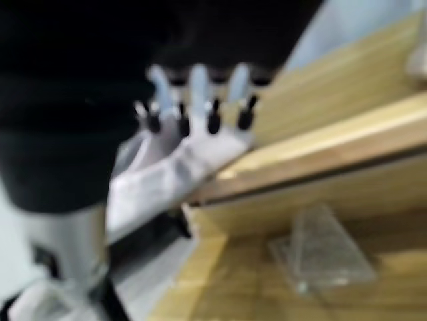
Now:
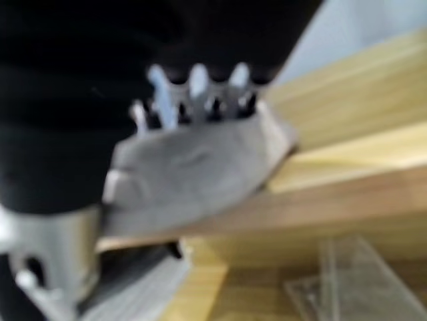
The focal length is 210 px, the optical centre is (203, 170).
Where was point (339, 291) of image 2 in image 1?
[303, 242]
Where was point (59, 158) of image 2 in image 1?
on the gripper
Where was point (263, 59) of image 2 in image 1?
on the gripper
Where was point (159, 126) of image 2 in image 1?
on the gripper
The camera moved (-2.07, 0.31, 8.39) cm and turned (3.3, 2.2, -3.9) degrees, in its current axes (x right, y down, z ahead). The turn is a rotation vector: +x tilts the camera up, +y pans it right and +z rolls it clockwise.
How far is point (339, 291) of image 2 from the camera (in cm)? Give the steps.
In image 1: (303, 242)
Lens distortion: small
Corrected for the turn = (303, 242) rotated by (-3.3, -2.2, 3.9) degrees = (290, 261)
Shift in x = 290 - 339 = -49 px
Pixels from centre = 290 - 203 = 87 px
Depth = (focal length · move right - pixels from centre · move ahead) / shift = (210 · (-2.07) - 87 · 8.39) / (-49) = (-434.7 - 729.93) / (-49) = -1164.63 / (-49) = 23.8 cm
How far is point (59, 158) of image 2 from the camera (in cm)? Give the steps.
In image 1: it moves with the camera, so can't triangulate
Depth ≈ 7.3 cm
